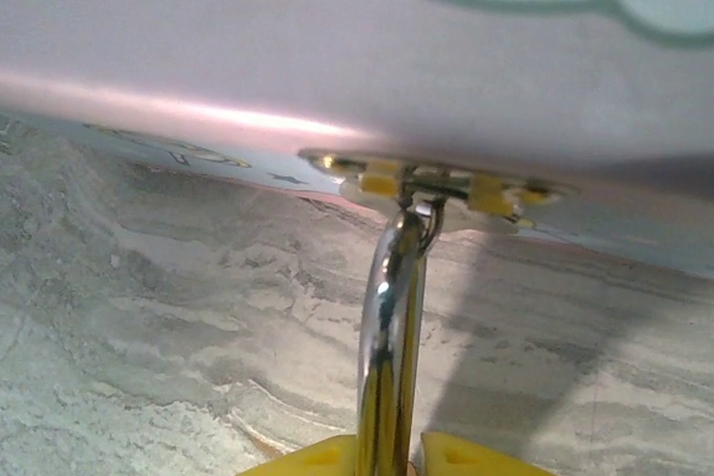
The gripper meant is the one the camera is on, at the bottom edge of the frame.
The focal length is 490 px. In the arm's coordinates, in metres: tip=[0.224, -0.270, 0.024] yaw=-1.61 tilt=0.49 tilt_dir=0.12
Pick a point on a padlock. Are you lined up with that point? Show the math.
Padlock: pixel (394, 339)
Going straight down, the gripper lands at: (382, 457)
Offset right in the picture ~ 0.004 m
Offset up in the picture ~ 0.025 m
Picture right, in the arm's axes = (cos(yaw), sin(yaw)) = (cos(-1.61), sin(-1.61)) = (-0.039, -0.999)
Picture up, in the arm's axes = (-sin(yaw), cos(yaw)) = (0.999, -0.039)
Move = offset right * picture right + offset up * picture up = 0.004 * (-0.039, -0.999) + 0.025 * (0.999, -0.039) = (0.025, -0.005) m
New position = tip + move = (0.224, -0.270) + (0.025, -0.005) = (0.249, -0.275) m
Length of the move = sqrt(0.025**2 + (-0.005)**2) = 0.025 m
Lined up (within 0.02 m)? 0.025 >= 0.02, so no
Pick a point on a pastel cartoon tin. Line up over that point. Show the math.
Pastel cartoon tin: pixel (349, 66)
Going straight down, the gripper lands at: (382, 457)
Offset right in the picture ~ 0.000 m
Offset up in the picture ~ 0.057 m
Picture right, in the arm's axes = (cos(yaw), sin(yaw)) = (cos(-1.61), sin(-1.61)) = (-0.039, -0.999)
Picture up, in the arm's axes = (-sin(yaw), cos(yaw)) = (0.999, -0.039)
Move = offset right * picture right + offset up * picture up = 0.000 * (-0.039, -0.999) + 0.057 * (0.999, -0.039) = (0.057, -0.002) m
New position = tip + move = (0.224, -0.270) + (0.057, -0.002) = (0.281, -0.272) m
Length of the move = sqrt(0.057**2 + (-0.002)**2) = 0.057 m
Lined up to begin with (within 0.02 m)? 0.057 >= 0.02, so no
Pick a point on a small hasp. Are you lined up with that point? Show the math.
Small hasp: pixel (431, 184)
Going straight down, the gripper lands at: (382, 457)
Offset right in the picture ~ 0.009 m
Offset up in the picture ~ 0.046 m
Picture right, in the arm's axes = (cos(yaw), sin(yaw)) = (cos(-1.61), sin(-1.61)) = (-0.039, -0.999)
Picture up, in the arm's axes = (-sin(yaw), cos(yaw)) = (0.999, -0.039)
Move = offset right * picture right + offset up * picture up = 0.009 * (-0.039, -0.999) + 0.046 * (0.999, -0.039) = (0.046, -0.011) m
New position = tip + move = (0.224, -0.270) + (0.046, -0.011) = (0.270, -0.281) m
Length of the move = sqrt(0.046**2 + (-0.011)**2) = 0.047 m
Lined up (within 0.02 m)? 0.047 >= 0.02, so no
